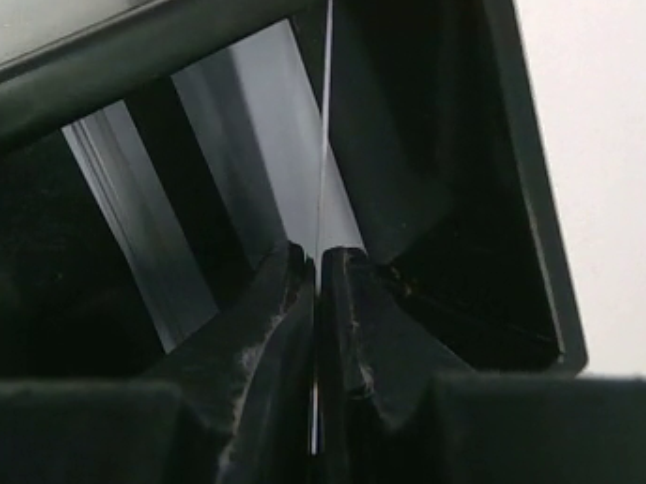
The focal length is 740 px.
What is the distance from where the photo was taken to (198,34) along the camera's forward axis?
102 mm

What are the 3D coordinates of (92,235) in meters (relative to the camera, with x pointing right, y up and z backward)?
(-0.055, 0.002, -0.179)

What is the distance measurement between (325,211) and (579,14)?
135 mm

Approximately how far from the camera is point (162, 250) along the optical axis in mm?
188

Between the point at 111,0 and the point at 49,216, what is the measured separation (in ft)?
0.17

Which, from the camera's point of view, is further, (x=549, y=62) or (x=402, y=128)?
(x=549, y=62)

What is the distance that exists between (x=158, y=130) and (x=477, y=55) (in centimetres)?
8.0

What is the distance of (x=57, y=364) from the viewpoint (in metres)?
0.18

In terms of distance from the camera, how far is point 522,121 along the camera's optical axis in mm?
147

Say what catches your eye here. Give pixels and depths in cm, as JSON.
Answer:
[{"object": "thin card", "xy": [325, 119], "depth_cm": 19.9}, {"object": "black tray", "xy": [447, 147], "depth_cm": 16.3}]

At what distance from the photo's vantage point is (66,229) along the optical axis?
6.89 inches

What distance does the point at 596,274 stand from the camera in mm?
315

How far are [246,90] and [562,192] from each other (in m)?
0.15

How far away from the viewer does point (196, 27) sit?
0.10 meters

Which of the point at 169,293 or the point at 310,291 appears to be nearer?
the point at 310,291

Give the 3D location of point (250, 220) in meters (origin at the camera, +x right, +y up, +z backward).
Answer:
(-0.019, 0.006, -0.199)

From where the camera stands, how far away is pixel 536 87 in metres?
0.26

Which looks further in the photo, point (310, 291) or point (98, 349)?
point (98, 349)
